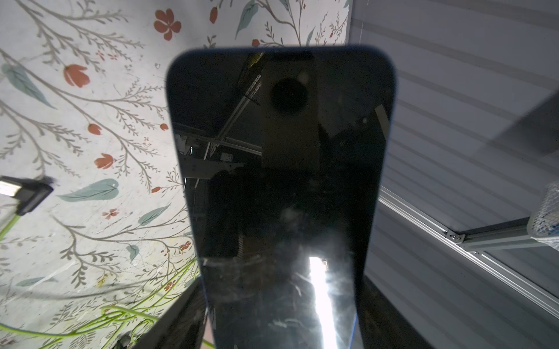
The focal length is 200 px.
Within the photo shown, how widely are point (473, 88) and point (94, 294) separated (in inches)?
21.13

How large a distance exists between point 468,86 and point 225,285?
1.346 feet

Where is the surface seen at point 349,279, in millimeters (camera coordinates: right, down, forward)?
(28, 40, 79)

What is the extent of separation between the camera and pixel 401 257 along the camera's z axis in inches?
24.19

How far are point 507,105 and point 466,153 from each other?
11.5 centimetres

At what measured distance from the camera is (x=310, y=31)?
0.241m

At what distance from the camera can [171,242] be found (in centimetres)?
24.6

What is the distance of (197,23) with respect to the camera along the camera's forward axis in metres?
0.141

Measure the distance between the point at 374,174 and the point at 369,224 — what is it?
1.8 centimetres

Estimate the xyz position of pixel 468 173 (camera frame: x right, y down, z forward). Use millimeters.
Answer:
(390, -2, 403)

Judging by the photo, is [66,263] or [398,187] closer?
[66,263]

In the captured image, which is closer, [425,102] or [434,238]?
[425,102]

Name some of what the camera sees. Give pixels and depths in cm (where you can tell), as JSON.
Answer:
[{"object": "floral table", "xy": [90, 106], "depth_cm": 12.0}, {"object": "black plug", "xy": [30, 196]}, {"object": "phone", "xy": [281, 181]}]

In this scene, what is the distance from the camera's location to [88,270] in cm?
17.6

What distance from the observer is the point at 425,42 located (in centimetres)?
29.0

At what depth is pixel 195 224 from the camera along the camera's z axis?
2.75 inches

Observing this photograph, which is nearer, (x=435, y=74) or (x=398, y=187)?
(x=435, y=74)

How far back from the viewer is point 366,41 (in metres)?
0.349
